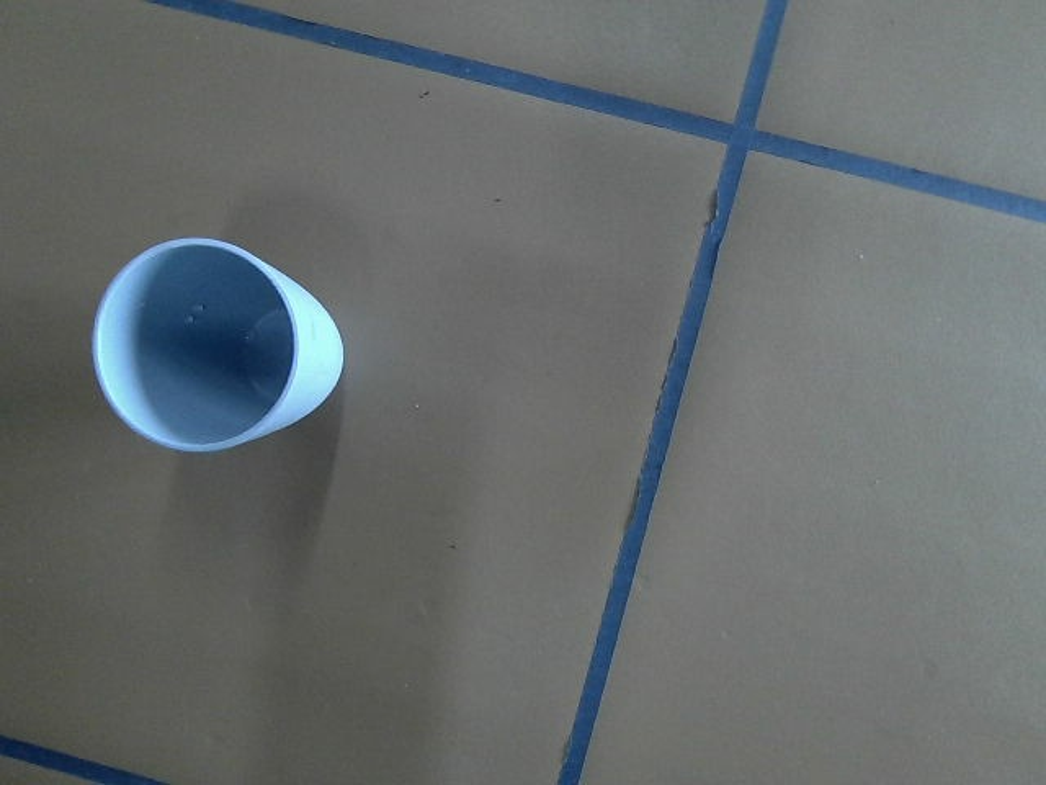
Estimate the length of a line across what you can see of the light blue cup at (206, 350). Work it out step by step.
Real size ≈ 9.1 cm
Endpoints: (110, 286), (305, 416)
Apparent size = √((305 - 110)² + (416 - 286)²) = 234 px
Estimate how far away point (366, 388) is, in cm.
38.3
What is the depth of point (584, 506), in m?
0.38
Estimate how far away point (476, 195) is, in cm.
38.0
